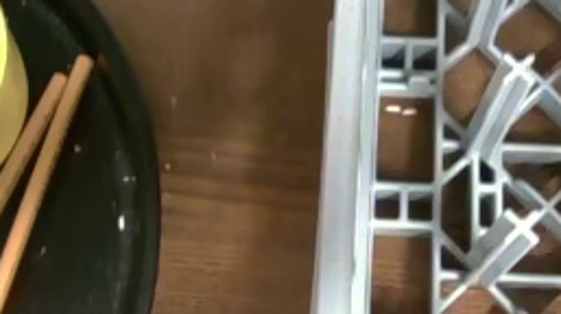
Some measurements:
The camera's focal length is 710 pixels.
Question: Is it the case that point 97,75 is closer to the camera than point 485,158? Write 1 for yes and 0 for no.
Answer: 0

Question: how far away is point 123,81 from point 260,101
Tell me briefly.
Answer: The distance is about 6.1 cm.

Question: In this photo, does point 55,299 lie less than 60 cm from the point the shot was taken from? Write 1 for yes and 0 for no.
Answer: 1

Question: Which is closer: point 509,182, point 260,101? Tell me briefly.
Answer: Should be point 509,182.

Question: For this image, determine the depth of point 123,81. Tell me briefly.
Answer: Around 32.0 cm.

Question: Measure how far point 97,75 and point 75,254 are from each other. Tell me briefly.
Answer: I get 8.2 cm.

